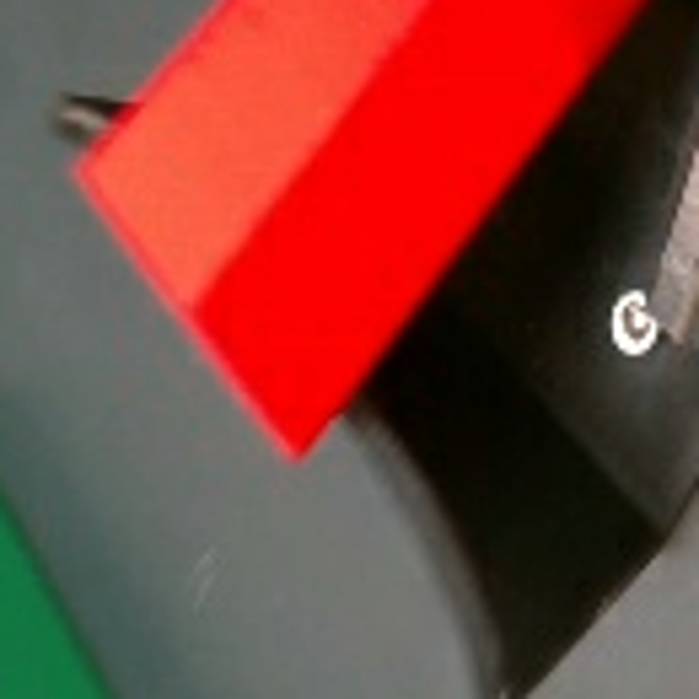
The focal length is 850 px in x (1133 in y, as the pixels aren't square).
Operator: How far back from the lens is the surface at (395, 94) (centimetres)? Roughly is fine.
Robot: approximately 12 centimetres
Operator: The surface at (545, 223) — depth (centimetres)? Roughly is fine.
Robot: approximately 18 centimetres
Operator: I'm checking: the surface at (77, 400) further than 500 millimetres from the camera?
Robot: no
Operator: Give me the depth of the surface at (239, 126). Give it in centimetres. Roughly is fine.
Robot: approximately 12 centimetres
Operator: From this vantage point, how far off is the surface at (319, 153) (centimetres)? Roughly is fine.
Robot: approximately 11 centimetres
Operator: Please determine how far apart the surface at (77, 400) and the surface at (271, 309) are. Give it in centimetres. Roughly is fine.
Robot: approximately 20 centimetres
